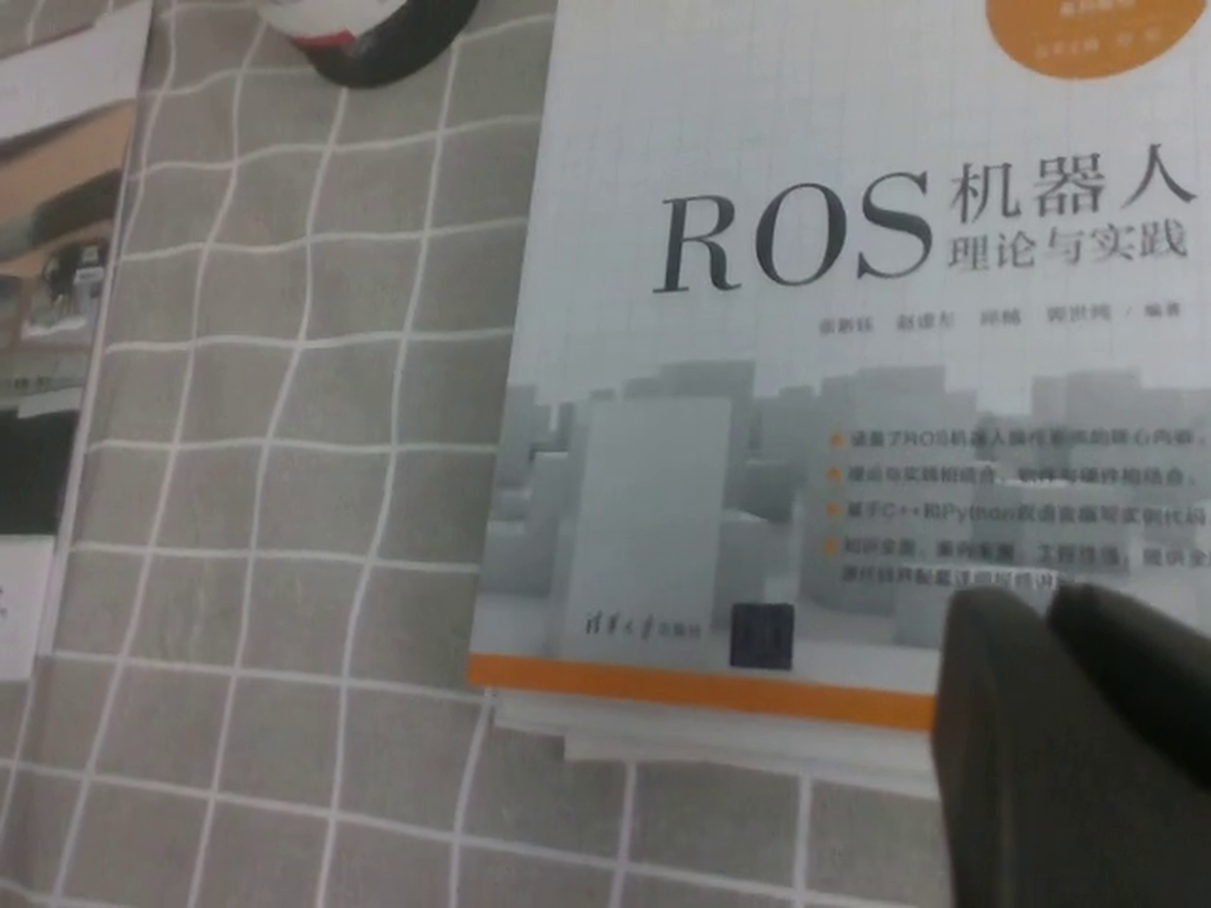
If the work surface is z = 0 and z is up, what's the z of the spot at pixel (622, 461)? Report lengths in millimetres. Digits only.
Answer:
40
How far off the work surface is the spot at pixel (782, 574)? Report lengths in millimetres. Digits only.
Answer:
40
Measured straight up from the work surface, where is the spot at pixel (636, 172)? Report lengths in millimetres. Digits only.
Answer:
41
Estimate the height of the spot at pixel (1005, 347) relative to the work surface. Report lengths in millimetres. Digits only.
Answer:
41
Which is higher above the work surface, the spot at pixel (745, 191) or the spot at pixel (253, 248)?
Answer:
spot at pixel (745, 191)
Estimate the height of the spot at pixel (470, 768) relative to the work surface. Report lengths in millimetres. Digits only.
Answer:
0
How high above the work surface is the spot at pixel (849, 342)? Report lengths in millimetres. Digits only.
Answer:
41
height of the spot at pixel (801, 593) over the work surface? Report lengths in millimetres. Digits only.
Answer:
40
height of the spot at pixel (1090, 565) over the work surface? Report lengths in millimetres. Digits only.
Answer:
40
